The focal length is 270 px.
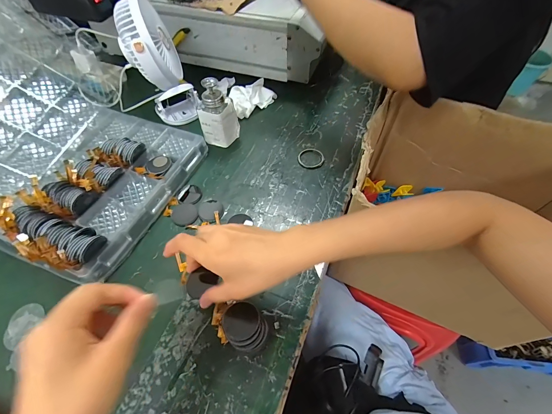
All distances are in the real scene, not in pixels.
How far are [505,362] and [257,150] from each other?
3.470ft

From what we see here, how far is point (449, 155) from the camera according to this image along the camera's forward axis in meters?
0.569

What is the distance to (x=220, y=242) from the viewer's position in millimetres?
271

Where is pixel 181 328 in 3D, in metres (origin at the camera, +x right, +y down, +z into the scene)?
(-0.119, 0.152, 0.345)

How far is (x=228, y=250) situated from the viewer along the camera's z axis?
0.880 ft

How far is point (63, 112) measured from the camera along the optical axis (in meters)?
0.502

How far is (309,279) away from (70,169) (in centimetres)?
40.0

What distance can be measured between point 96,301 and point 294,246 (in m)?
0.172

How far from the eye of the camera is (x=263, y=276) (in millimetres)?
272

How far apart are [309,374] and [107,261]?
35.9 cm

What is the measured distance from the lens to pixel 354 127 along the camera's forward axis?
0.553m

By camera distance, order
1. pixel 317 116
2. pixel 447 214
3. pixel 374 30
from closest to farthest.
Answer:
pixel 447 214 → pixel 374 30 → pixel 317 116

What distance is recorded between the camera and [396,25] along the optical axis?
0.356 metres

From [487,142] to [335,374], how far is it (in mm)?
511

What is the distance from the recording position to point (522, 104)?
184.0 cm

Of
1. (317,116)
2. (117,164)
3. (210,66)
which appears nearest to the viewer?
(117,164)

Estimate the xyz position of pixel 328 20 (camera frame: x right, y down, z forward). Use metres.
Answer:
(0.081, -0.285, 0.419)

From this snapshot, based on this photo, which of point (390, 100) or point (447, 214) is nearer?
point (447, 214)

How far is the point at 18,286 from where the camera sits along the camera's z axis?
38.1 centimetres

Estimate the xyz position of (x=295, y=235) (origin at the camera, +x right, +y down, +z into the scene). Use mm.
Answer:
(19, 28, 273)

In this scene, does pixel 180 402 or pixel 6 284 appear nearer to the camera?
pixel 180 402

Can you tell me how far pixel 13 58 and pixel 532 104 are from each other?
248.5cm
